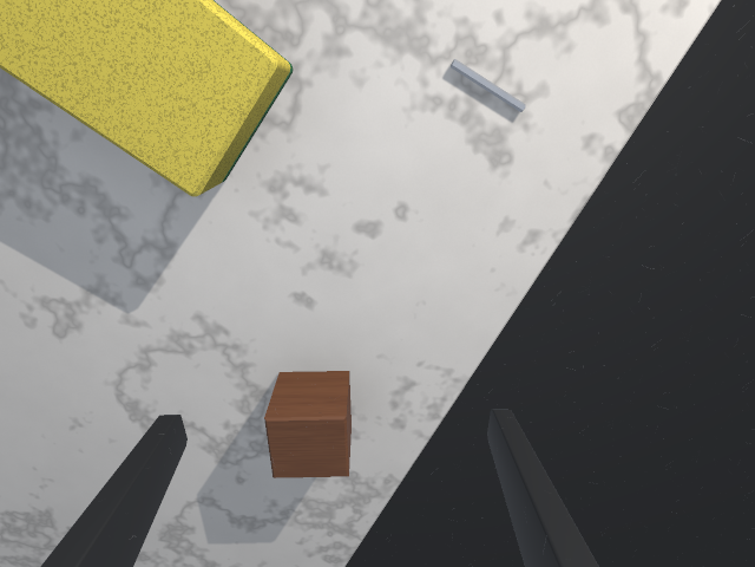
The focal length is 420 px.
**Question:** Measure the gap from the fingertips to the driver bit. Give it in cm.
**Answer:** 16.6 centimetres

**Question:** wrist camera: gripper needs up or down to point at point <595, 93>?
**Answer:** up

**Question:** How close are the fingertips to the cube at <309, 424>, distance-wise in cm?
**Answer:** 11.4 centimetres

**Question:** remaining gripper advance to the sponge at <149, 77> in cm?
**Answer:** 9.2 centimetres

